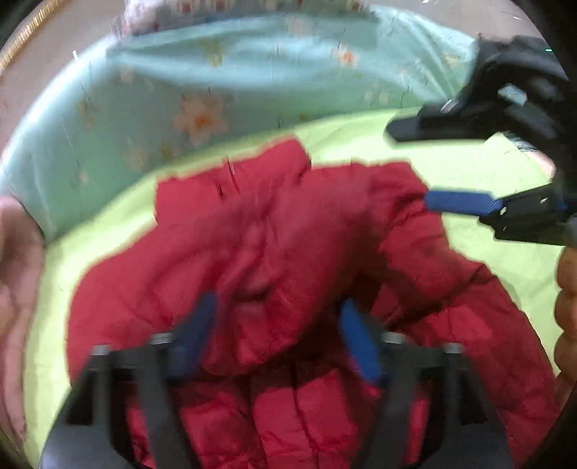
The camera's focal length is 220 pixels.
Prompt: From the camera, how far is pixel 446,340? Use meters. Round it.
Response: Its depth is about 0.12 meters.

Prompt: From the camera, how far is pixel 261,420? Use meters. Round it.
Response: Depth: 0.13 meters.

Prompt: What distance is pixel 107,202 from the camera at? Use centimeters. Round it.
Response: About 38 centimeters.

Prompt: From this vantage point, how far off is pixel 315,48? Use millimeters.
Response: 317 millimeters, roughly.

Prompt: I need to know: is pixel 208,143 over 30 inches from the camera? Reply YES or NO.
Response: NO

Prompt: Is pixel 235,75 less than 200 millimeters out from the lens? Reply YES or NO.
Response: NO

